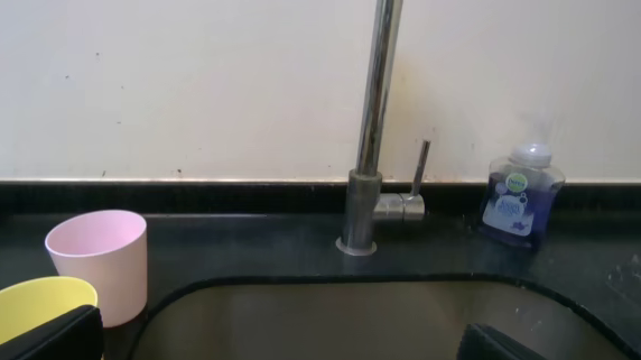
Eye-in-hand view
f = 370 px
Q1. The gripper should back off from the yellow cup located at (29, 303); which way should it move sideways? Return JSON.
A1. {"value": "right"}

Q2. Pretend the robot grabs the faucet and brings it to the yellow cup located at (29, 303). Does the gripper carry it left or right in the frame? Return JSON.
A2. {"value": "left"}

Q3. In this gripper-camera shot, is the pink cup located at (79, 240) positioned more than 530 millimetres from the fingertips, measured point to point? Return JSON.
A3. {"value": false}

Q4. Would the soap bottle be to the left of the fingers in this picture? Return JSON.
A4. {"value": false}

